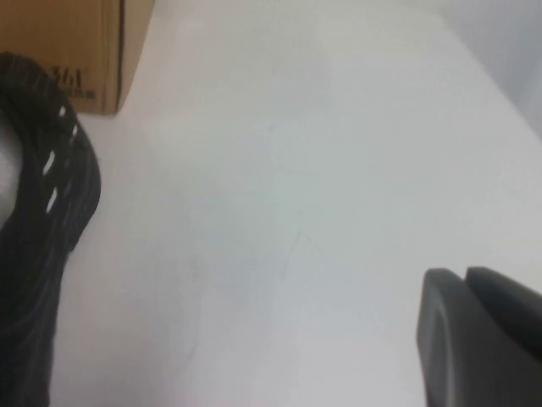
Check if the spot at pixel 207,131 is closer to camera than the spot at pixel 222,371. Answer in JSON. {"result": false}
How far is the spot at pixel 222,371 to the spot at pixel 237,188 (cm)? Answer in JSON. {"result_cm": 13.2}
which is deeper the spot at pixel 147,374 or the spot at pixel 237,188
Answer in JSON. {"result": "spot at pixel 237,188"}
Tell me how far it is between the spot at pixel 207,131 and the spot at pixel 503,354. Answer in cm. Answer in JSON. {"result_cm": 31.3}
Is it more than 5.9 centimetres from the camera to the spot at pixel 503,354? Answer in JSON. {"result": true}
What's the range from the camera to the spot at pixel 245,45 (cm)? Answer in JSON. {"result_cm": 48.7}
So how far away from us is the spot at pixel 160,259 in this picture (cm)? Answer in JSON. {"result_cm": 27.4}
